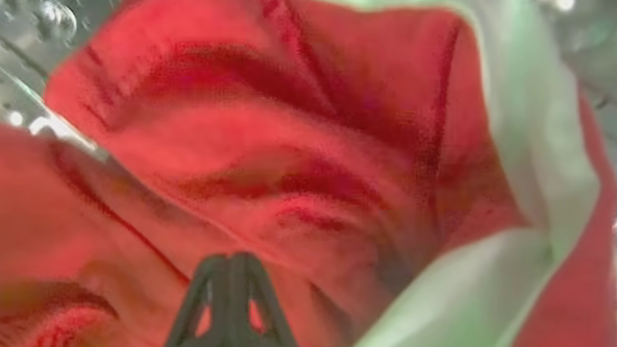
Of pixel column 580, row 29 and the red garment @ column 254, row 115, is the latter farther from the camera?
No
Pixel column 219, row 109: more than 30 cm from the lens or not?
No
